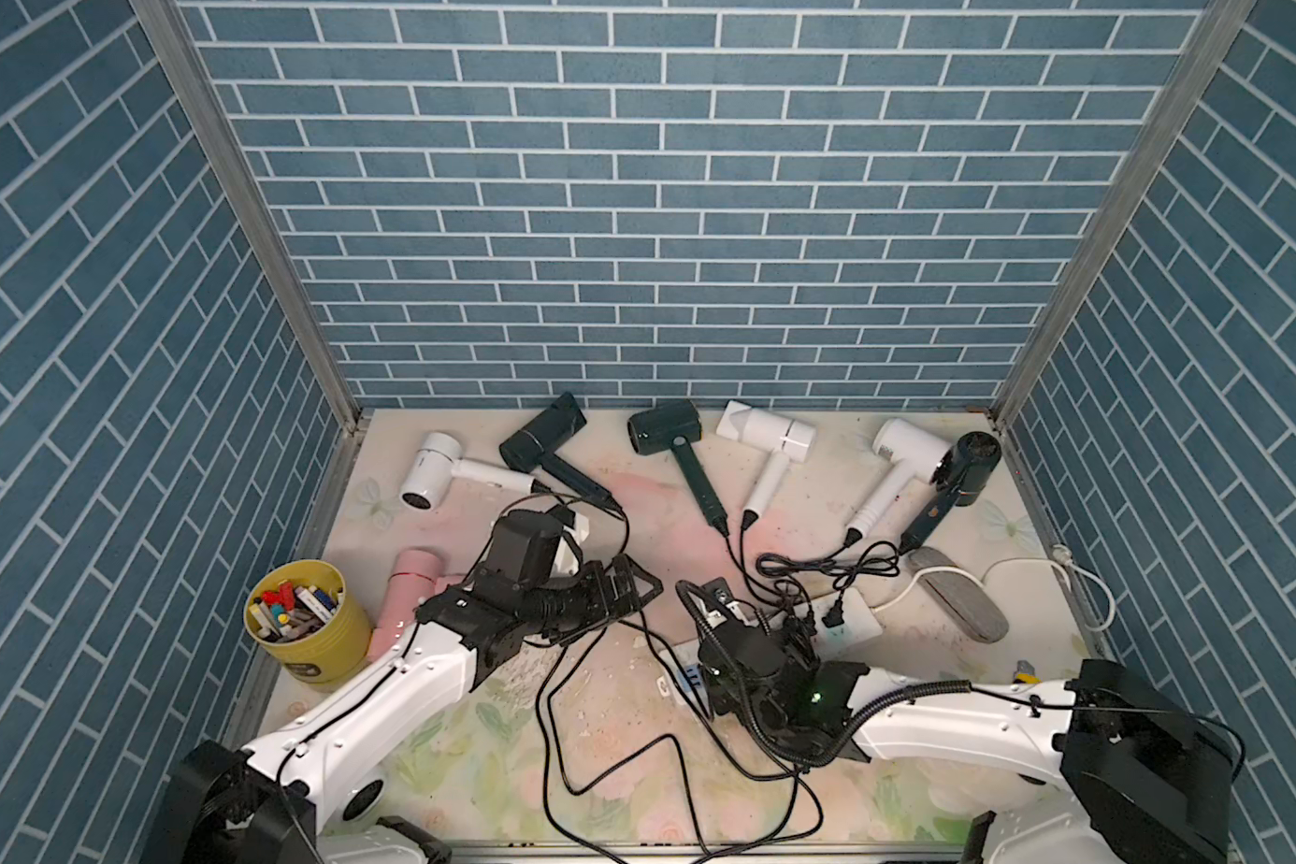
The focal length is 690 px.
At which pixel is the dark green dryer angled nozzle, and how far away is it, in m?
(535, 446), 1.114 m
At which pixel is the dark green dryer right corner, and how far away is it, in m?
(960, 475), 1.068 m
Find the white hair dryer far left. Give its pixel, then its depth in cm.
(434, 464), 109.3 cm
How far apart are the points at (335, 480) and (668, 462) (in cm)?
57.9
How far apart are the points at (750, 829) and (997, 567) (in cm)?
54.0
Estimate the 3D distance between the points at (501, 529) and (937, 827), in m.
0.624
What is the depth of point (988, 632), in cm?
93.7
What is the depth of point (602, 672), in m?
0.927
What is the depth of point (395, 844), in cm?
62.8
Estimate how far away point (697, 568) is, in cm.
103.9
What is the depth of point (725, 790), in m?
0.833
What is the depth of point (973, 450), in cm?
104.5
